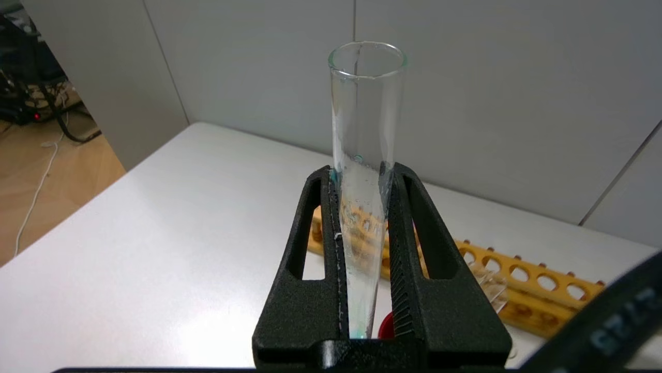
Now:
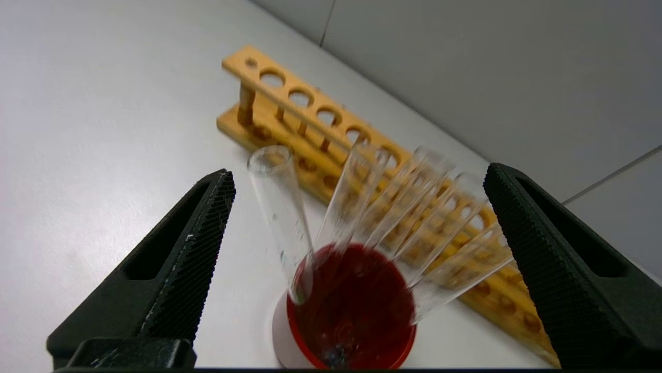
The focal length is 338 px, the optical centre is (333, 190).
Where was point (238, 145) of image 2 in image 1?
[318, 255]
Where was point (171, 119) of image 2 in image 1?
[272, 251]
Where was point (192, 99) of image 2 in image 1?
[280, 233]
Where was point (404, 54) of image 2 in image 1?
[412, 150]
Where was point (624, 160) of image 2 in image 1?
[609, 178]
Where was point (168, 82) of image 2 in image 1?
[262, 226]
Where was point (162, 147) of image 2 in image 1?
[272, 272]
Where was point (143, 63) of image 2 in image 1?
[244, 219]
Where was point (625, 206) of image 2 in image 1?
[633, 210]
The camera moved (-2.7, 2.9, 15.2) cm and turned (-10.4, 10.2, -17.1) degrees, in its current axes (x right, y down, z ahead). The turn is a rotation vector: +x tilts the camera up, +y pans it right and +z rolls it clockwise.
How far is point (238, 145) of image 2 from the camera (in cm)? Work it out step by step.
Same point in image 1: (318, 255)
Lens distortion: small
Without the rotation = (318, 255) rotated by (10.4, -10.2, 17.1) degrees = (248, 178)
Disparity in y = 178 - 145 = 33 px
Pixels from centre = 178 - 190 = -12 px
Depth = (focal length * move down - pixels from centre * move ahead) / disparity = (338 * 2.9 - (-12) * 15.2) / 33 = (980.2 - (-182.4)) / 33 = 1162.6 / 33 = 35.2 cm
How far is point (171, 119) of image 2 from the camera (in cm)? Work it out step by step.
Same point in image 1: (272, 251)
Lens distortion: small
Without the rotation = (272, 251) rotated by (10.4, -10.2, 17.1) degrees = (202, 161)
Disparity in y = 161 - 119 = 42 px
Pixels from centre = 161 - 190 = -29 px
Depth = (focal length * move down - pixels from centre * move ahead) / disparity = (338 * 2.9 - (-29) * 15.2) / 42 = (980.2 - (-440.8)) / 42 = 1421 / 42 = 33.8 cm
